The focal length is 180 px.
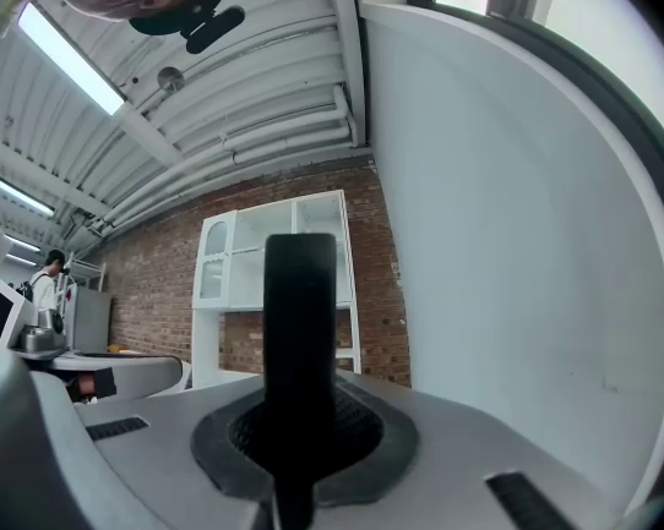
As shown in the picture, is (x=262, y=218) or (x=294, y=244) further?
(x=262, y=218)

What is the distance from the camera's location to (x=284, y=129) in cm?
110.5

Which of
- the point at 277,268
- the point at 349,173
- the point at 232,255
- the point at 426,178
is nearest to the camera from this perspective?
the point at 277,268

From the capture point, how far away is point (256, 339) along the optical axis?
1.130 meters

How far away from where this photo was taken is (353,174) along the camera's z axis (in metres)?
1.402

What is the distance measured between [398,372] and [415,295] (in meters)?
0.484

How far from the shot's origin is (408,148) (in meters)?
0.712

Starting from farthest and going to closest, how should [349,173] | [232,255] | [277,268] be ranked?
1. [349,173]
2. [232,255]
3. [277,268]

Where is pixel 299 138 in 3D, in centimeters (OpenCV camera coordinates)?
(-22.7, -94.9, 122.6)

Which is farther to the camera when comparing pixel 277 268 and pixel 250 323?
pixel 250 323

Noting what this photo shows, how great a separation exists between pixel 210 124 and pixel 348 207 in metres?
1.454

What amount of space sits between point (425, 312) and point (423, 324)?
0.075m

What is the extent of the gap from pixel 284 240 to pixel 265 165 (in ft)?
5.539

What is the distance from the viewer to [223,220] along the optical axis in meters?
1.060

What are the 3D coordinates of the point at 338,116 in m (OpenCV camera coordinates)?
(0.063, -1.006, 1.074)

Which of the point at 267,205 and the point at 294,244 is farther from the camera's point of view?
the point at 267,205

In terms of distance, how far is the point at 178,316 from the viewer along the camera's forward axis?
1.237 m

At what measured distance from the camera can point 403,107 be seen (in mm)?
628

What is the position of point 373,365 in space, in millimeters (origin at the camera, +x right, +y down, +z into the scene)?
(249, 587, 1003)

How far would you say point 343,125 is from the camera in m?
1.203

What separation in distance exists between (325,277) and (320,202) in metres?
1.055

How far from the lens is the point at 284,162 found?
57.81 inches

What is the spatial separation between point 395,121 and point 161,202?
2246 millimetres
